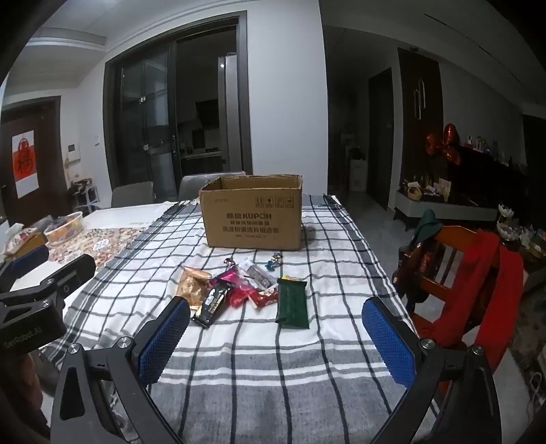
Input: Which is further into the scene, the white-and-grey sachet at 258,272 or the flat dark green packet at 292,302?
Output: The white-and-grey sachet.
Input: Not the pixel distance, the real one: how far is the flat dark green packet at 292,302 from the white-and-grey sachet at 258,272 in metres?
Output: 0.107 m.
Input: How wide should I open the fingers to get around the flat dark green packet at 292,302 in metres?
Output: 0.046 m.
